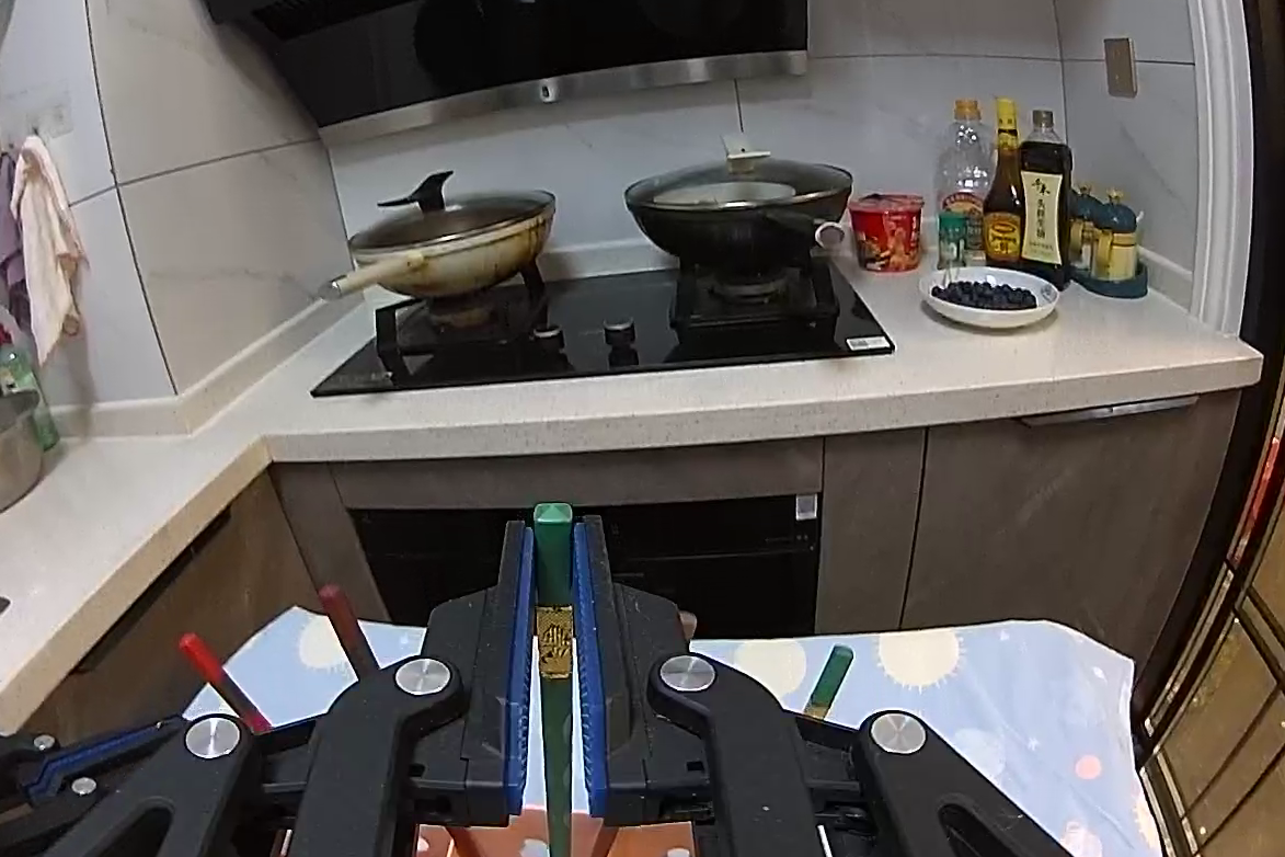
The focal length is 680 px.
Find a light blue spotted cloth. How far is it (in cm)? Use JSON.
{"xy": [1030, 700], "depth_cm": 33.3}
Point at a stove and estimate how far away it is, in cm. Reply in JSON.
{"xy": [792, 305], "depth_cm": 86.9}
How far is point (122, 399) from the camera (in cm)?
85.8
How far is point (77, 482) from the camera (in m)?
0.751
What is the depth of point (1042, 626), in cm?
38.4
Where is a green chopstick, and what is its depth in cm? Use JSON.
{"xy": [554, 610], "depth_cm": 11.4}
